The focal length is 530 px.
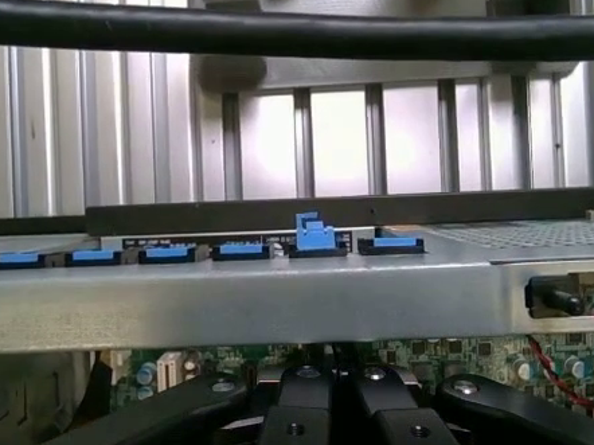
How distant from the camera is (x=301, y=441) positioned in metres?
0.088

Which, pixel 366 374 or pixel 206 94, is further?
pixel 206 94

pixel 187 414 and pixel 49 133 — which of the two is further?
pixel 49 133

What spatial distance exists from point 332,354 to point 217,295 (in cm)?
3.5

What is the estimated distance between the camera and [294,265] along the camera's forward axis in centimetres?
12.8

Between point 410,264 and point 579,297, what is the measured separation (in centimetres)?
3.5

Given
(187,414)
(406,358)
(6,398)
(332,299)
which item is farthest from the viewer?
(406,358)

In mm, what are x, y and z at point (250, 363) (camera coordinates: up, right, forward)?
(-72, -24, 273)

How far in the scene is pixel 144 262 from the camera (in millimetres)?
139

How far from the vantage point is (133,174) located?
29.0 centimetres

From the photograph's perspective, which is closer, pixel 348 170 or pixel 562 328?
pixel 562 328

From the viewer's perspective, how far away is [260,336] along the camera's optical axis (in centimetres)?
12.0

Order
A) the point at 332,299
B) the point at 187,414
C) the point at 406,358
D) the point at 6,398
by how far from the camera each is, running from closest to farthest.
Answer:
the point at 187,414 < the point at 332,299 < the point at 6,398 < the point at 406,358

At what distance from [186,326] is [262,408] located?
0.082ft

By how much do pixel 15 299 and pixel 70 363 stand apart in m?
0.149

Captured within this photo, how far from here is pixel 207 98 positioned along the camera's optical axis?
29.0 cm

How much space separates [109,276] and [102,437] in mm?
40

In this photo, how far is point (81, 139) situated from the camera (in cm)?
29.0

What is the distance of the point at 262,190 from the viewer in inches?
11.42

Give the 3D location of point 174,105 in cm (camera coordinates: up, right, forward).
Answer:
(6.5, -6.8, 29.0)

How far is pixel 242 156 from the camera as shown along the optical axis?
29.0 cm

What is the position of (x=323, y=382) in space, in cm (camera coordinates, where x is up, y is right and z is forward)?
(-3.4, 0.6, 11.5)

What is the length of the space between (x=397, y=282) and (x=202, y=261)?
51 millimetres
